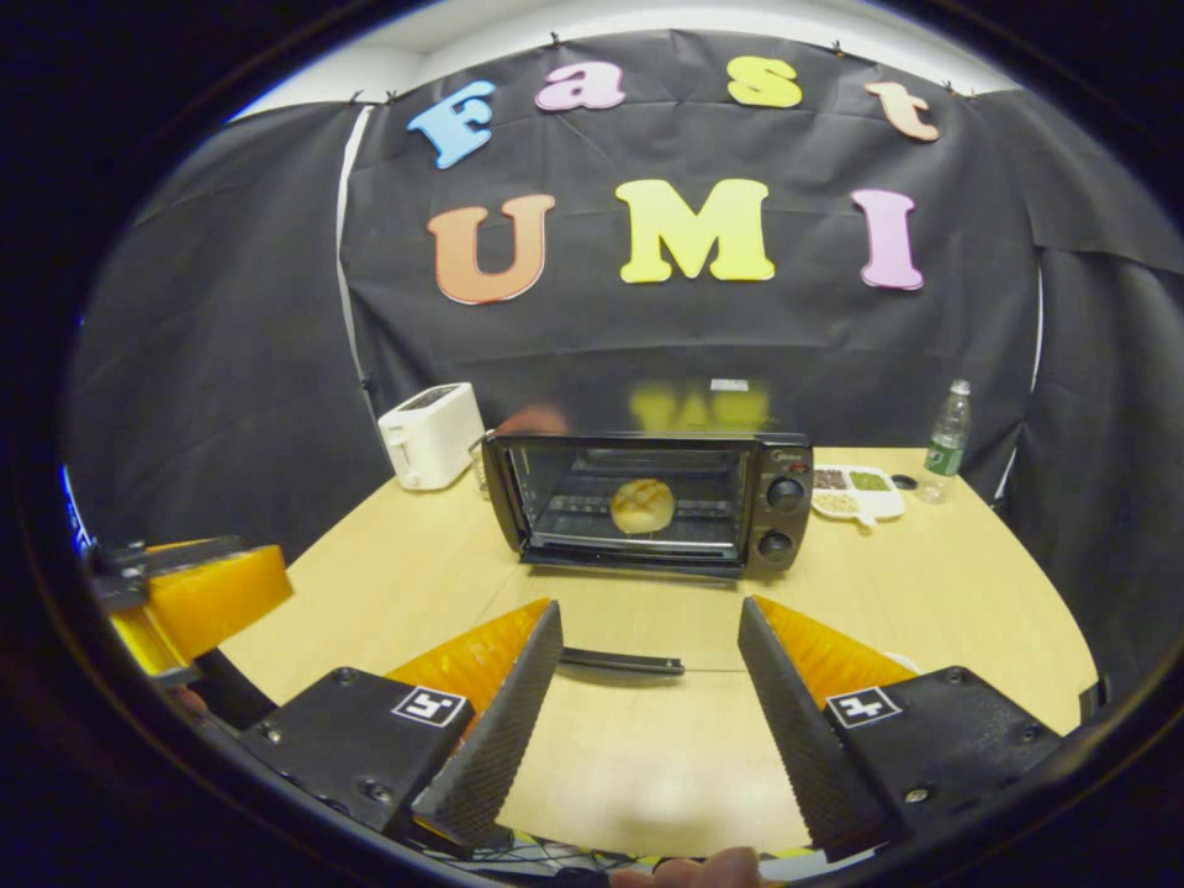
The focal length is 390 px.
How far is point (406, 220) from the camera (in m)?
0.65
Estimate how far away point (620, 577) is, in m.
0.44
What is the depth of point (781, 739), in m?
0.08
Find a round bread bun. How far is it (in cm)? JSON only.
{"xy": [643, 501], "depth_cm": 44.6}
